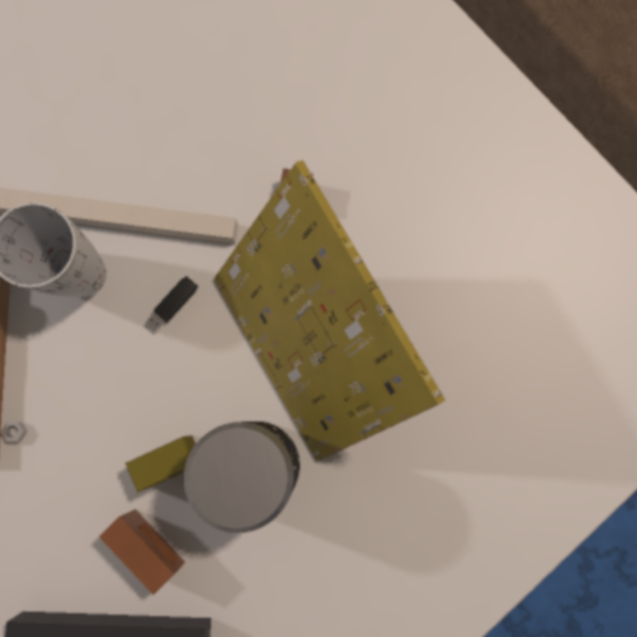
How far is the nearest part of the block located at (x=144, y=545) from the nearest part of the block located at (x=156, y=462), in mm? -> 21
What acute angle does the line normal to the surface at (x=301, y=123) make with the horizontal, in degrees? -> 90
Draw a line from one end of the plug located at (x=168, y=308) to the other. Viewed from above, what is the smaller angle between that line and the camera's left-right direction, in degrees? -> 49
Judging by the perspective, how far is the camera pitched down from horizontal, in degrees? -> 81
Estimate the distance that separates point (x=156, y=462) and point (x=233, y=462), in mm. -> 100
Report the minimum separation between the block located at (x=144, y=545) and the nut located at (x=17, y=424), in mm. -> 107
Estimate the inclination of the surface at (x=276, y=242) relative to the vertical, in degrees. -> 31
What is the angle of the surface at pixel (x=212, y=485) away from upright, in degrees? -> 90
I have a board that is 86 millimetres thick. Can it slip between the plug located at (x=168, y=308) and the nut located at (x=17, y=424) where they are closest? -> Yes.
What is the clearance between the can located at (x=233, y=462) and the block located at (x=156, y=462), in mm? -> 6
